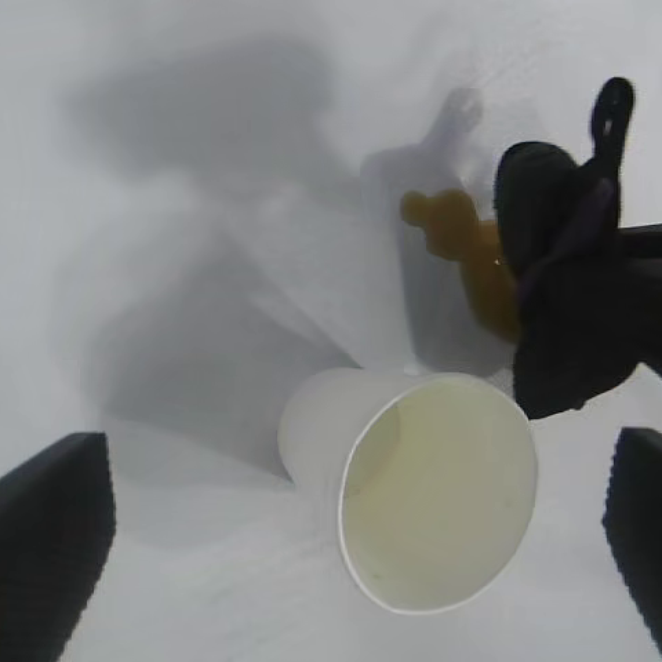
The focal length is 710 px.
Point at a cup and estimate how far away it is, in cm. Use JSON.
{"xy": [417, 468], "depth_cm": 26.7}
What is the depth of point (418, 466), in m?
0.266
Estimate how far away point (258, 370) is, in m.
0.256
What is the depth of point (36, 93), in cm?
21.8
